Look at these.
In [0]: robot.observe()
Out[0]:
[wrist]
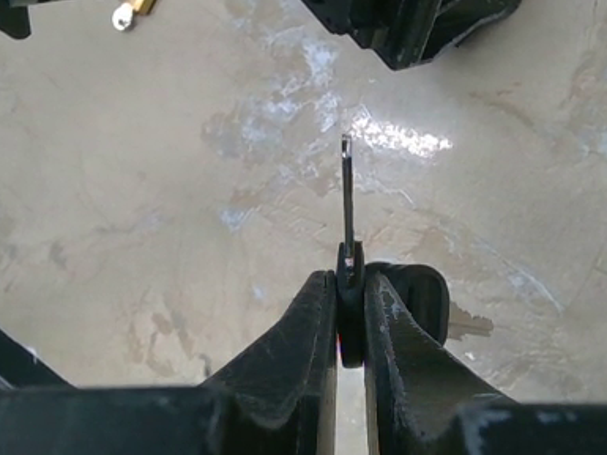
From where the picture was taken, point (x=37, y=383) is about 44.3 cm away.
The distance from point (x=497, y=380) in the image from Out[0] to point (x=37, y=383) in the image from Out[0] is 32.6 cm.
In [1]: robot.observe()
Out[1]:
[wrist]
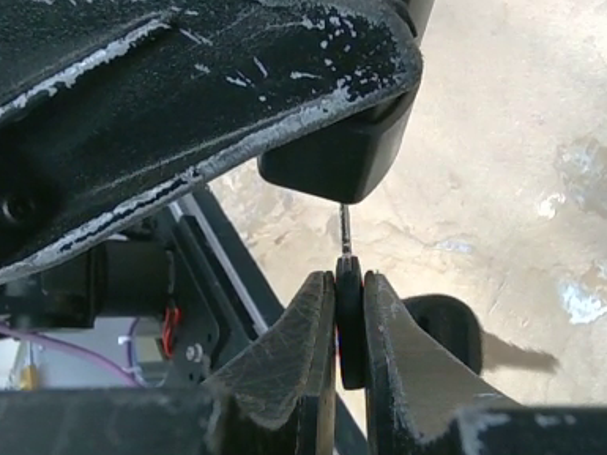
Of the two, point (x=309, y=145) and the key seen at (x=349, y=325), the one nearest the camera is point (x=309, y=145).
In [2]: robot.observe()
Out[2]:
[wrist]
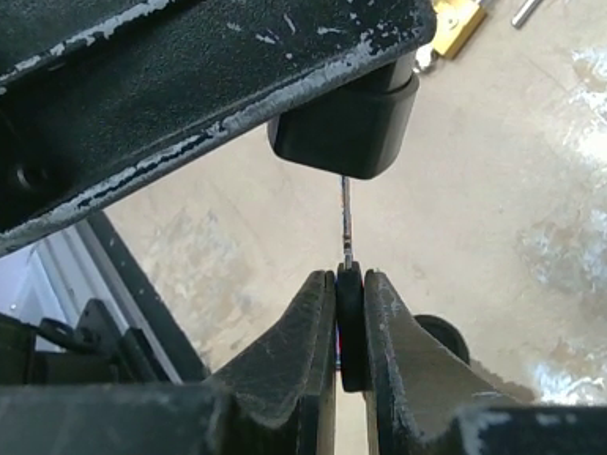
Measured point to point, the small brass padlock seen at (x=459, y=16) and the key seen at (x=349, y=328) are 24.1 cm apart.
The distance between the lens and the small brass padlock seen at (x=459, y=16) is 31.3 cm.
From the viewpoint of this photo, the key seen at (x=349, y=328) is 12.3 cm away.
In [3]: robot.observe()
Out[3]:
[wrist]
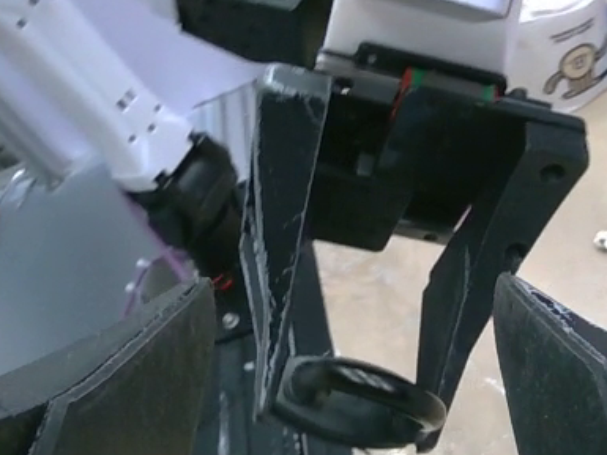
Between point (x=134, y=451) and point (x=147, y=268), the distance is 59.4 cm.
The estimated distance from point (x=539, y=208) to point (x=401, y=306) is 34.4 cm.
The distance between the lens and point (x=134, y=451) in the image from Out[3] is 9.7 cm.
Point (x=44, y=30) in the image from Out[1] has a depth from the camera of 9.3 cm.
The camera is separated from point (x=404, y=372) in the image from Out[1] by 8.6 cm.
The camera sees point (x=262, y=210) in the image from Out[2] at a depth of 42.4 cm.
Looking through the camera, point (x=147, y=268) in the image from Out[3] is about 67.5 cm away.
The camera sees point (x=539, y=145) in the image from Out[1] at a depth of 26.0 cm.
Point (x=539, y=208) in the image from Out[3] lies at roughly 19.4 cm from the camera.
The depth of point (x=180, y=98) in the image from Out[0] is 39.9 cm.
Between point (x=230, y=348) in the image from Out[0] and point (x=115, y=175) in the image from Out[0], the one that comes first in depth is point (x=230, y=348) in the image from Out[0].
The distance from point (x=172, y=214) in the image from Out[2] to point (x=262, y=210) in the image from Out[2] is 12.5 cm.
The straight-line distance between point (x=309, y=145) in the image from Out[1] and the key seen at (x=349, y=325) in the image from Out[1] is 4.0 cm.
